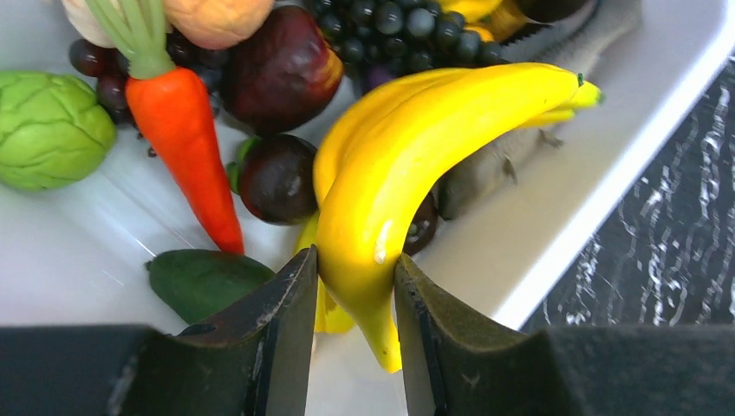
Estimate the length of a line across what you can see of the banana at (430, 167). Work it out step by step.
Physical size: about 11.5 cm
Edges: (342, 306), (496, 66)
Size in pixels = sqrt((496 - 342)^2 + (306 - 66)^2) = 285 px
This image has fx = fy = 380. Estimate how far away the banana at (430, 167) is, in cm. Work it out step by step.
Distance = focal length * physical size / size in pixels = 380 * 11.5 / 285 = 15.3 cm
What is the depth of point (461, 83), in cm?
14.7
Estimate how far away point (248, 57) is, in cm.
23.0
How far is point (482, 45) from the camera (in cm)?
24.8
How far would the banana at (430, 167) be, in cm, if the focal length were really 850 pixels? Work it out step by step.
Distance = focal length * physical size / size in pixels = 850 * 11.5 / 285 = 34.3 cm
